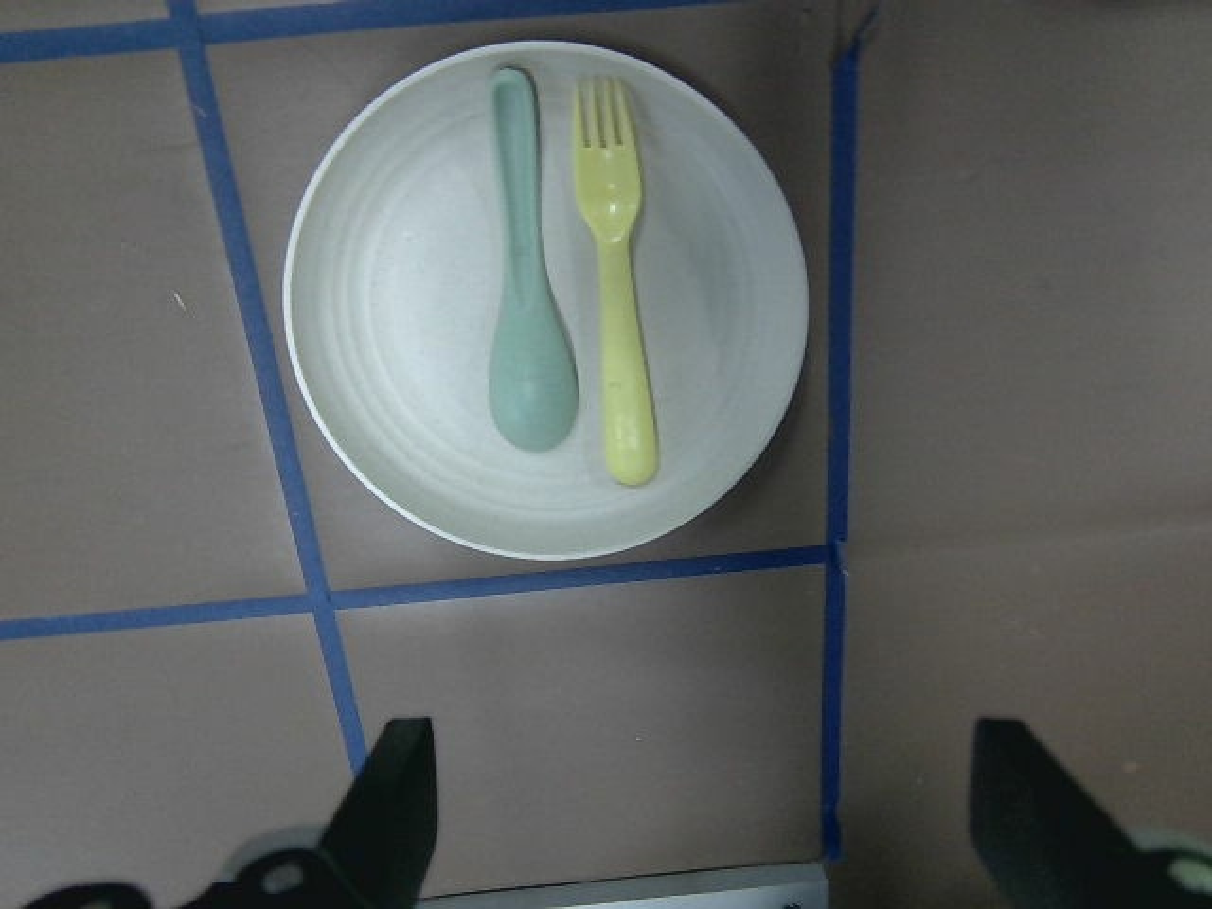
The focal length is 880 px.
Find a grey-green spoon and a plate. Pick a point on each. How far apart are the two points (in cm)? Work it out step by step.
Grey-green spoon: pixel (533, 370), depth ≈ 35.4 cm
Plate: pixel (392, 254), depth ≈ 33.8 cm
Gap in the image plane ≈ 6.8 cm
Depth gap = 35.4 - 33.8 = 1.6 cm
Straight-line distance = √(gap in the image plane² + depth gap²) = √(6.8² + 1.6²) = 7.0 cm
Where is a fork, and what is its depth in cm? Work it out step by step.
Location: (603, 131)
Opposite edges: (601, 77), (626, 484)
Apparent size = √((626 - 601)² + (484 - 77)²) = 408 px
Physical size ≈ 15.7 cm
Depth = focal length × physical size / apparent size = 880 × 15.7 / 408 = 33.9 cm
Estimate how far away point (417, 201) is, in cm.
32.9
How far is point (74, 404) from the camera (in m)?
0.35
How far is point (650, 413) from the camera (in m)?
0.36
